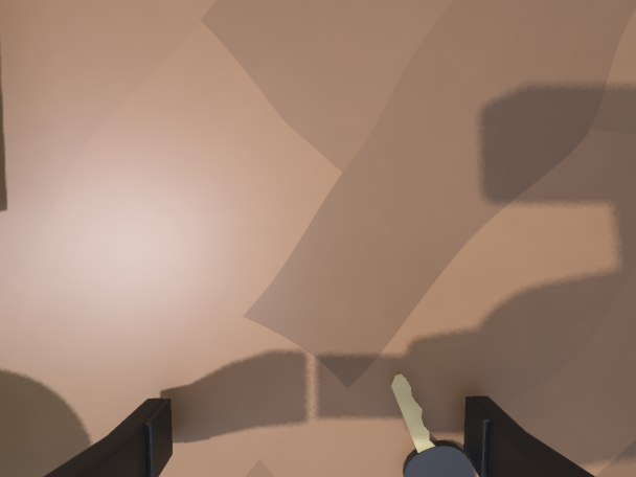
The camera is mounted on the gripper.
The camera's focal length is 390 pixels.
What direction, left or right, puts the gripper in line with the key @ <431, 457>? right
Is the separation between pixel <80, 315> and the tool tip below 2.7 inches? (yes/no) no
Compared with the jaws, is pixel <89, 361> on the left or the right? left
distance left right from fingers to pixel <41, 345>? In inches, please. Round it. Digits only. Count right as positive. -4
